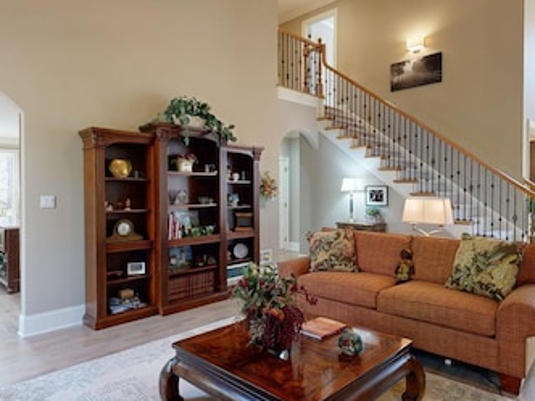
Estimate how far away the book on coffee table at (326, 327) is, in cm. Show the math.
Edge pixels: (302, 325), (340, 332)
True span ≈ 24.2 cm
Span in the image = sqrt((340 - 302)^2 + (332 - 325)^2) = 39 px
Focal length ≈ 400 px
Distance from the camera = focal length * true span / span in the image = 400 * 24.2 / 39 = 248.2 cm
